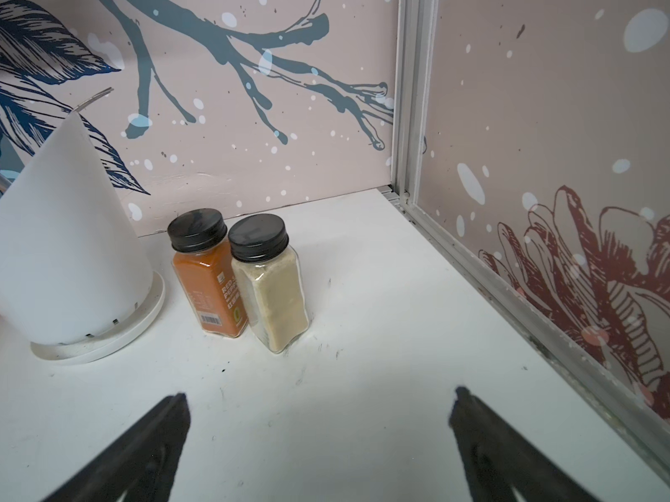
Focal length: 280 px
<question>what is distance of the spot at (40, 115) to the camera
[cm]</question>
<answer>36.1 centimetres</answer>
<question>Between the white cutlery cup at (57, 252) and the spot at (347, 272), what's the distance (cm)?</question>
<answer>26.1 centimetres</answer>
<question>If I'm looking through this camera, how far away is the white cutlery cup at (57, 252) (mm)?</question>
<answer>205 millimetres</answer>
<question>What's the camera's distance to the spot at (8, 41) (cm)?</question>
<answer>31.7 centimetres</answer>
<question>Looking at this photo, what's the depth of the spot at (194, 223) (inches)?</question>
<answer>8.7 inches</answer>
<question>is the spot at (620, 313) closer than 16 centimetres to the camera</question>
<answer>no</answer>
